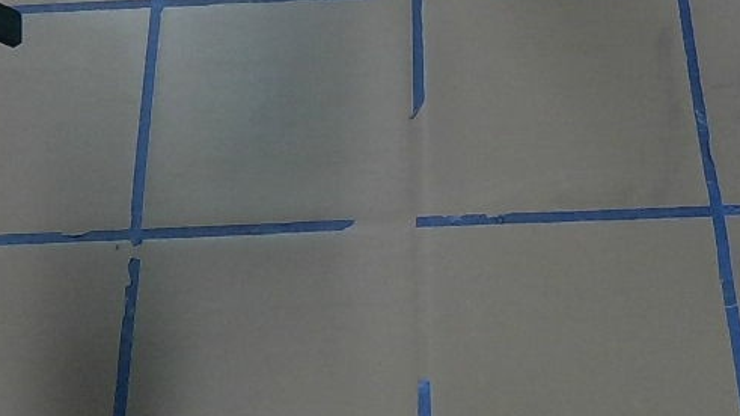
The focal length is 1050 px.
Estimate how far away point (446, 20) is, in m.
0.96
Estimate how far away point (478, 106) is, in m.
0.93
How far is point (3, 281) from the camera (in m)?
0.88
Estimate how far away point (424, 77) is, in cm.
94.1
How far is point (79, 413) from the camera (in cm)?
83.1
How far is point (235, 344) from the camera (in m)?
0.85
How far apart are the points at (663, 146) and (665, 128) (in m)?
0.02
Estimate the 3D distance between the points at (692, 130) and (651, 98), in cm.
4.6
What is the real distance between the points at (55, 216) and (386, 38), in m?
0.33
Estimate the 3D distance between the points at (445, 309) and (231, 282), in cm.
17.8
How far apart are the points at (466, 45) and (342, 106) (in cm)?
12.6
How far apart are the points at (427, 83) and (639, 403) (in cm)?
33.6
